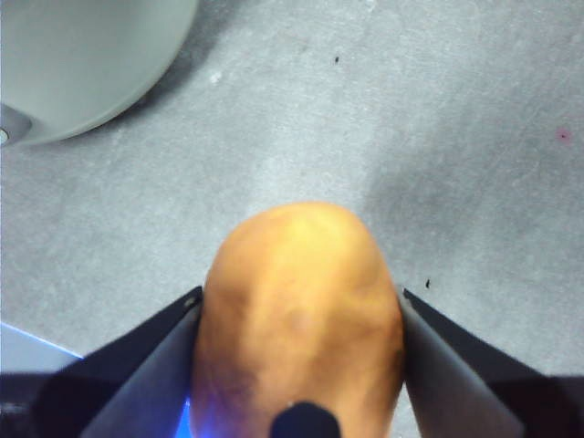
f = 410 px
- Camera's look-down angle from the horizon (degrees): 83 degrees
